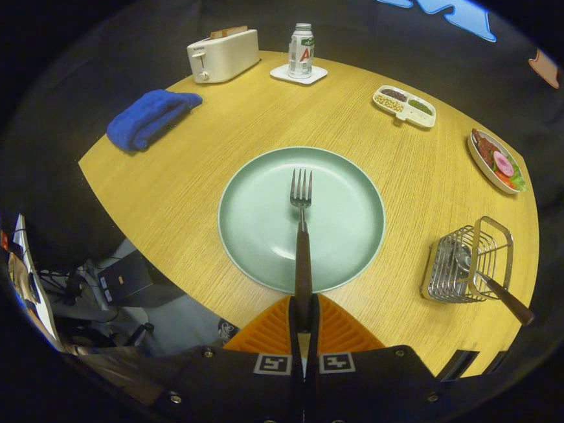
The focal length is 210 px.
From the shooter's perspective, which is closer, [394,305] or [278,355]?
[278,355]

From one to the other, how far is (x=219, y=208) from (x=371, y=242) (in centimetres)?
19.1

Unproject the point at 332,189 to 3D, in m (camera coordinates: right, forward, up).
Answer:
(0.069, 0.285, 0.035)

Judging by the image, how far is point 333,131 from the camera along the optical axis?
35.4cm

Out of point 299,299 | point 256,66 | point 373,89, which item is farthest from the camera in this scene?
point 256,66

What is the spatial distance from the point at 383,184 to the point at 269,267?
0.710ft

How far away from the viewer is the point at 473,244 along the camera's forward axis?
0.480 ft

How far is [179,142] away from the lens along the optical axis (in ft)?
1.185

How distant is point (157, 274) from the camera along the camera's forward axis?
26.69 inches

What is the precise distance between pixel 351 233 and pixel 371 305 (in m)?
0.107

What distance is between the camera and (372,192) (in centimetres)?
25.9

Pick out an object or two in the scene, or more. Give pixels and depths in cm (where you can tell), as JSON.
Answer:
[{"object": "wire cutlery holder", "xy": [467, 262]}, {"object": "fork", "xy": [302, 233]}, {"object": "green plate", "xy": [256, 233], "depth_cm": 26.0}]

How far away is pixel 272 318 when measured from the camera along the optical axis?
10.8cm

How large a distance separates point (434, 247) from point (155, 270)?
0.856 m

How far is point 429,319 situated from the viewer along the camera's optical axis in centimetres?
19.5

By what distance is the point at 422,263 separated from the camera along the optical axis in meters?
0.234

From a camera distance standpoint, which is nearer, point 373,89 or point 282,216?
point 282,216

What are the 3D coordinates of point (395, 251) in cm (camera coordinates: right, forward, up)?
(14.8, 24.6, -6.0)
